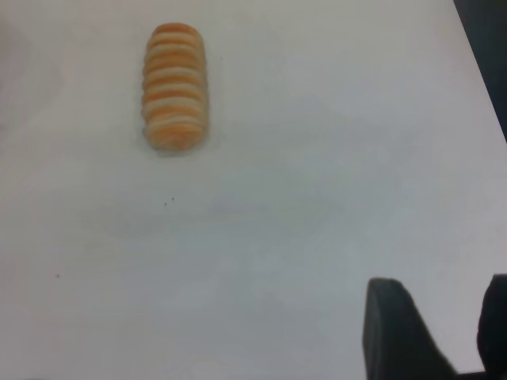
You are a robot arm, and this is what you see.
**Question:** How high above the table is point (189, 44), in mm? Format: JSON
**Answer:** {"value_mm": 41}

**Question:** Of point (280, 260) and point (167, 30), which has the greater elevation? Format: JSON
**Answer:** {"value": "point (167, 30)"}

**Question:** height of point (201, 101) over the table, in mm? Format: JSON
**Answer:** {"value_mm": 36}

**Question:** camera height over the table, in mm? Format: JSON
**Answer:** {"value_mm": 424}

